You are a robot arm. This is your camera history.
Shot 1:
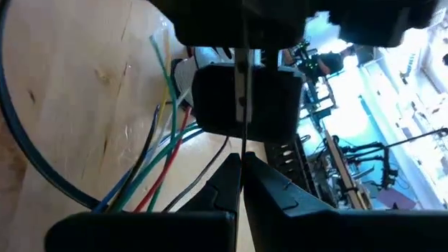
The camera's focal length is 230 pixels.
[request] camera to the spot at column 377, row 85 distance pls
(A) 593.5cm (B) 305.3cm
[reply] B
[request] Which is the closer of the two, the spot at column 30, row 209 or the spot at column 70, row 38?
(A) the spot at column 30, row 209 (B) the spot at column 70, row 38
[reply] A
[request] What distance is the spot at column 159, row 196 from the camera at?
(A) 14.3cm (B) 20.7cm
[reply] A
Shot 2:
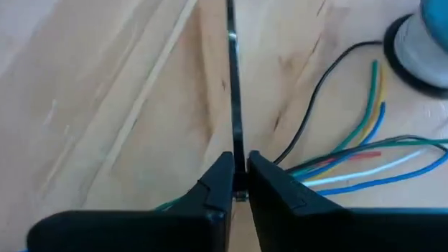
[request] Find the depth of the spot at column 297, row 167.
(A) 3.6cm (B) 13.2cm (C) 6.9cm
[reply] B
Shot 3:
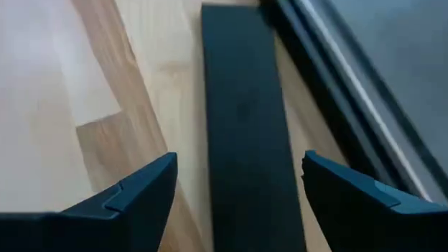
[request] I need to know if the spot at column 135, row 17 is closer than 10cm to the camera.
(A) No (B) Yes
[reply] A
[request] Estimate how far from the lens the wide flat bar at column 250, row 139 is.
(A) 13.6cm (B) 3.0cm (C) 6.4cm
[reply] A
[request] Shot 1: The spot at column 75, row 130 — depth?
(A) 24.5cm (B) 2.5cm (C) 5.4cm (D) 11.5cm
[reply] D
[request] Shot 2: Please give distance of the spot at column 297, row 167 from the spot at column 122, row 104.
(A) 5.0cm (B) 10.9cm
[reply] B
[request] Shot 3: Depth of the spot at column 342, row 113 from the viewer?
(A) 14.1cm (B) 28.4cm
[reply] A
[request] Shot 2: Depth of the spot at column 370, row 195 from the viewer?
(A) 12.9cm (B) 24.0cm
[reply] A
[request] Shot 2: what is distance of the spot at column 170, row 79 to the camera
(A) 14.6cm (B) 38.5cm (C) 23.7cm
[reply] A
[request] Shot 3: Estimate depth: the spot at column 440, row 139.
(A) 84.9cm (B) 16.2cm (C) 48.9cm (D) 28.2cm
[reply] B
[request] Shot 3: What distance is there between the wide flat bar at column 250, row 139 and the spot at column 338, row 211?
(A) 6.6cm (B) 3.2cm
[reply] A
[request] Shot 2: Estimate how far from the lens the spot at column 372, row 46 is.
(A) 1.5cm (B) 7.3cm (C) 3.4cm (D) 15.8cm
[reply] D
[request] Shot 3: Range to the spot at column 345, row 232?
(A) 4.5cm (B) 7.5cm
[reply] B
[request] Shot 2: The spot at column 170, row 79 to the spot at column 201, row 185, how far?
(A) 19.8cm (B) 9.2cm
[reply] B
